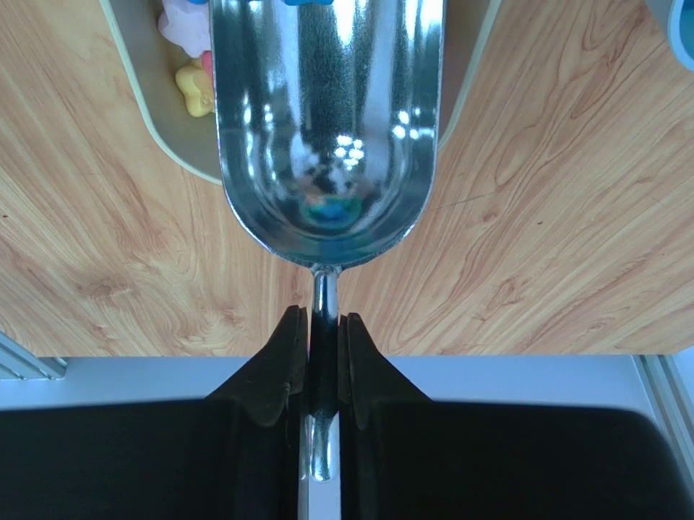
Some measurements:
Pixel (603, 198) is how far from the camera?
27.7 cm

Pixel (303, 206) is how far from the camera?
11.8 cm

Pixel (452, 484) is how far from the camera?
3.1 cm

